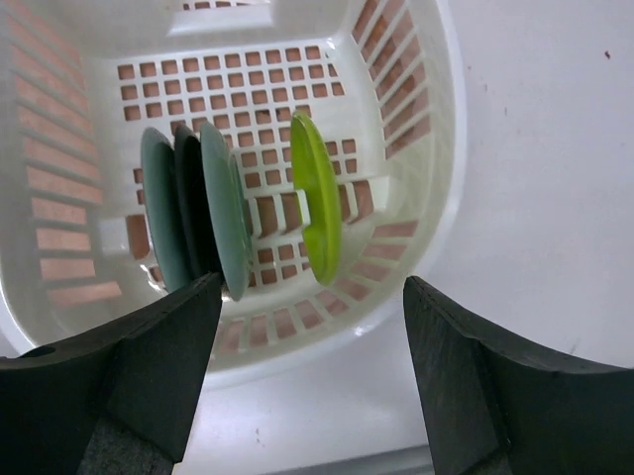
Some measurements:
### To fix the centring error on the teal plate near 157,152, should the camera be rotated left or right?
left

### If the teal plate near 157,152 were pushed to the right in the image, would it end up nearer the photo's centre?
yes

